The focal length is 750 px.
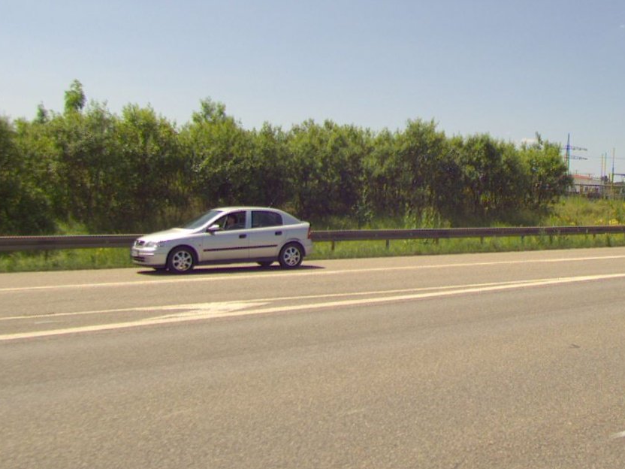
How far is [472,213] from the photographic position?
31.8 metres

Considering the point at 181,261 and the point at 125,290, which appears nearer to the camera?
the point at 125,290

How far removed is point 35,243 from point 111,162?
5689 mm

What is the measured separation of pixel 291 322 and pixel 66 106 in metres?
21.6

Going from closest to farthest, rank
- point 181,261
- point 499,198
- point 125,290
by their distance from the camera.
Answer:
point 125,290 < point 181,261 < point 499,198

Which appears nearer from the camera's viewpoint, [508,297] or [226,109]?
[508,297]

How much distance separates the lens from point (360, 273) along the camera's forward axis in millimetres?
16025

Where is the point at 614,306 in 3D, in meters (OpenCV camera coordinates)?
(4.47, 1.03, 10.70)

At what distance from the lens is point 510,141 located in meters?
30.4

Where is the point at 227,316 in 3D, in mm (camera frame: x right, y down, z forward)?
(-1089, 1027, 10037)

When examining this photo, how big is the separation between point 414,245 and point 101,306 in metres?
13.8

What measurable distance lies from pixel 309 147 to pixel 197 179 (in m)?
4.85

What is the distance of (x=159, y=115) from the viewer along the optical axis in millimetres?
24713

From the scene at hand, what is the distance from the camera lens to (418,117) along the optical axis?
29158mm

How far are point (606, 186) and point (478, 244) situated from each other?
2002 centimetres

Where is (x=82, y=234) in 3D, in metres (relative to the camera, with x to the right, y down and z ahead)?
(-6.57, -0.02, 22.34)

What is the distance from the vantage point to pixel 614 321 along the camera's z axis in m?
9.23

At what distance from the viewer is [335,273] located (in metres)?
16.1

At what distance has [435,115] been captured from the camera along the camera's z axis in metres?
29.4

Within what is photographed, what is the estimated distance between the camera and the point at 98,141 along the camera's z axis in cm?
2267

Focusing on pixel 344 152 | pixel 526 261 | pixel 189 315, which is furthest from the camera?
pixel 344 152

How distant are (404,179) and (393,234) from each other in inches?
230

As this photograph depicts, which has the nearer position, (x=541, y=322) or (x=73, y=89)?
(x=541, y=322)
